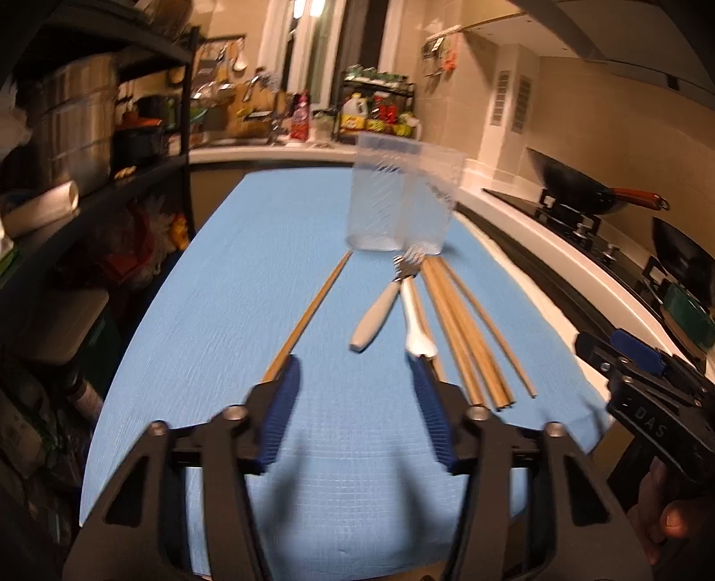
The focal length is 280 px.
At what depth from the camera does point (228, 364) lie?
0.184 metres

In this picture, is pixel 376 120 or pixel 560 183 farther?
pixel 376 120

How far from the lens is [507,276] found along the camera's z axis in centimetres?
36.9

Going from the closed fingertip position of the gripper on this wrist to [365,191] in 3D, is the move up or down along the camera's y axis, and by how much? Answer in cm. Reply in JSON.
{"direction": "up", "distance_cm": 16.0}

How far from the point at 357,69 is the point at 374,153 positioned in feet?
3.992

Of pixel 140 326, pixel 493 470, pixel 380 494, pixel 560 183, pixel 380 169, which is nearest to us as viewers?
pixel 493 470

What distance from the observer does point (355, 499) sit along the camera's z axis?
11.8cm

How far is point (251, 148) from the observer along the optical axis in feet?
2.800

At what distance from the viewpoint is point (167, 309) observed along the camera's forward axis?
216 mm

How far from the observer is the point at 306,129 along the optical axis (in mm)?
1241

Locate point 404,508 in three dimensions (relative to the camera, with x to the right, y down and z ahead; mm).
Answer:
(26, 120, 115)

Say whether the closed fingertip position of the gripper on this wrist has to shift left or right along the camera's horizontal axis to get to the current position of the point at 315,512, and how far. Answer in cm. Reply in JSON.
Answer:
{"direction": "left", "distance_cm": 2.2}

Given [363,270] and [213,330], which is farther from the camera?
[363,270]

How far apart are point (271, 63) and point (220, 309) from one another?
1.606m

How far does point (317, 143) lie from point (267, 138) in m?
0.255

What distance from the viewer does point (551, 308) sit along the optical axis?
314 millimetres

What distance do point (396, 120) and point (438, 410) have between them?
151.8 centimetres

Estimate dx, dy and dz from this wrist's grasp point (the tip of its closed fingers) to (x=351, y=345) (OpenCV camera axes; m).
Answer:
(-0.004, 0.008, 0.082)

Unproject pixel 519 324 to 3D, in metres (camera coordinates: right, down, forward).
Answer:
(0.185, 0.038, 0.273)

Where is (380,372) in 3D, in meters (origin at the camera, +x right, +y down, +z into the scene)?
(0.017, 0.061, 0.200)

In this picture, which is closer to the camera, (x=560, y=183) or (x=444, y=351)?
(x=444, y=351)

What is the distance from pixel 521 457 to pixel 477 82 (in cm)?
138.3

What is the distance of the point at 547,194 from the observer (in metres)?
0.655

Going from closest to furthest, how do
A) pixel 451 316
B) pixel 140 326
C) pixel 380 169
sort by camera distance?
1. pixel 140 326
2. pixel 451 316
3. pixel 380 169

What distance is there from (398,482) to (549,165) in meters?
0.718

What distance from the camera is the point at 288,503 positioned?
4.36 inches

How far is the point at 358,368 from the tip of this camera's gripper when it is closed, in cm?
7.4
